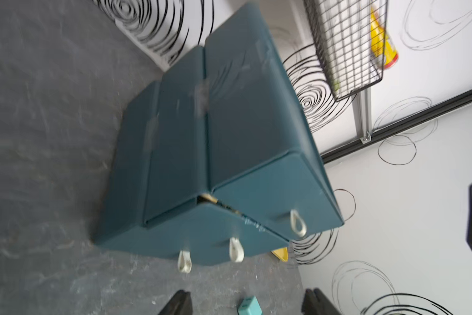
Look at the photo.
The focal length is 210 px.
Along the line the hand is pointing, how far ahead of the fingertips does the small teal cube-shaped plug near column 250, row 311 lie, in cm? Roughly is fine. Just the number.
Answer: 17
